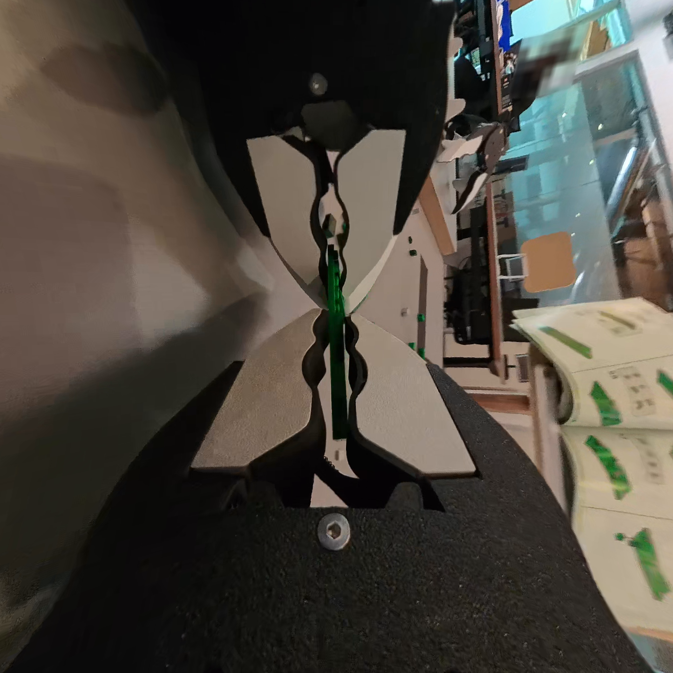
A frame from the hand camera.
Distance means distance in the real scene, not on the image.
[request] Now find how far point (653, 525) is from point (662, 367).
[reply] ~6.7 inches
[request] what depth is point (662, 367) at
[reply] ~12.8 inches
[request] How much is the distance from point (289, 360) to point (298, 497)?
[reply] ~4.9 inches
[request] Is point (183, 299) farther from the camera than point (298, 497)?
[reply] no
